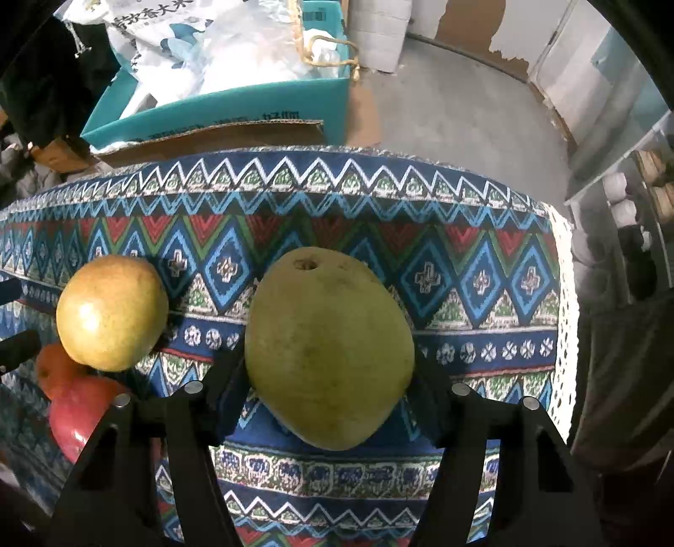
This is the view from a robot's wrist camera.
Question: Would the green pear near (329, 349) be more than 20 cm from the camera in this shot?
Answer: no

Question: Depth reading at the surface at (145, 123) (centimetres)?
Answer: 20.3

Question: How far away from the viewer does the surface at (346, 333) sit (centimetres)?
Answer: 7.9

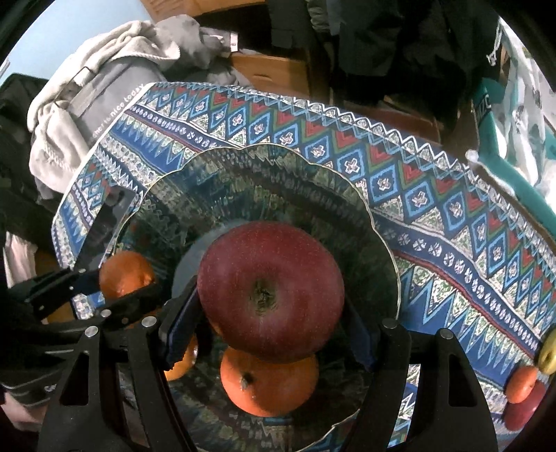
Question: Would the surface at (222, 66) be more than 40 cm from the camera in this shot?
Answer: yes

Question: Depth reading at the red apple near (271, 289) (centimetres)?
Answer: 7.8

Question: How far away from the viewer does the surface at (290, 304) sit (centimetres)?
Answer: 7.6

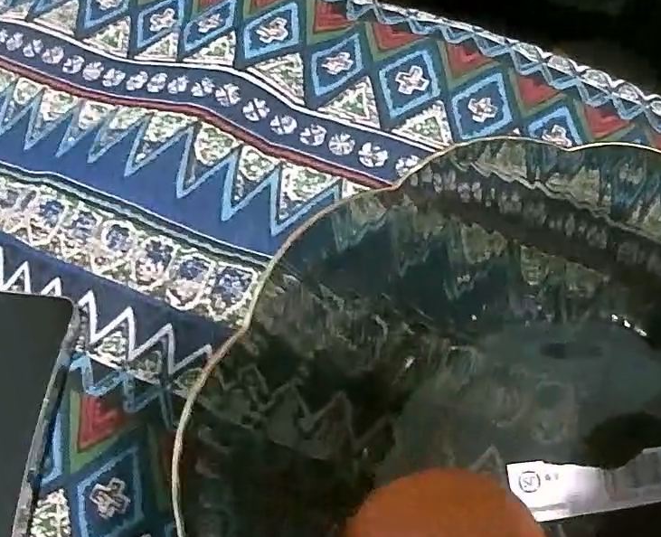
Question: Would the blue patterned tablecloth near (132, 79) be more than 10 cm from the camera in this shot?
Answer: yes

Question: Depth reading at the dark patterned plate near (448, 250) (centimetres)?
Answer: 20.8

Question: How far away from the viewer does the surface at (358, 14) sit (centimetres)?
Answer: 25.8

